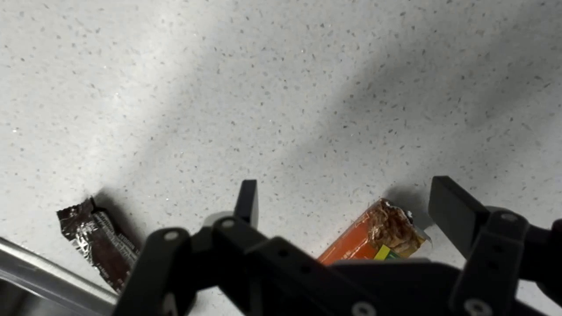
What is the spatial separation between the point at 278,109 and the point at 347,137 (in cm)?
5.4

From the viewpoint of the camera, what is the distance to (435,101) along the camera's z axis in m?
0.219

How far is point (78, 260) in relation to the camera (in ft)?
0.917

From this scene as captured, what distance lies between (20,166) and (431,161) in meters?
0.311

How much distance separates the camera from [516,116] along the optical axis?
0.221 m

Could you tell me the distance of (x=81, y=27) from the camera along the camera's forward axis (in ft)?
0.677

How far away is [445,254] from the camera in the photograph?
0.268 meters

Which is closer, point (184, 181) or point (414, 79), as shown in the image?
point (414, 79)

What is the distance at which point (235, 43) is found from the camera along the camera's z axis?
0.682 ft

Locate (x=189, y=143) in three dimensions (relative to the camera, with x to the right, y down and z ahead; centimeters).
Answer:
(-6.9, -0.8, 23.5)

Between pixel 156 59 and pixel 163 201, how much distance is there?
0.360 feet

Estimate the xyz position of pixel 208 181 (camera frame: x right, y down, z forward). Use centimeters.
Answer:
(-5.8, 2.1, 24.7)

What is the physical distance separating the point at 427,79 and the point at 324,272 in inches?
6.97

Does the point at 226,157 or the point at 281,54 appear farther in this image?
the point at 226,157

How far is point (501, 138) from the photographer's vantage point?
22.8 cm

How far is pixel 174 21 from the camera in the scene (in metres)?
0.204

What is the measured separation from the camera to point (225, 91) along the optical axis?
220 mm

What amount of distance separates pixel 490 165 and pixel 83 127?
11.75 inches

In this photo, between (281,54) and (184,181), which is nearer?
(281,54)

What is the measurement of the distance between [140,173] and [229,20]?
13.2cm

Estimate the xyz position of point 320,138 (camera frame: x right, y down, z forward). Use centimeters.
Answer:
(2.6, -1.2, 23.1)
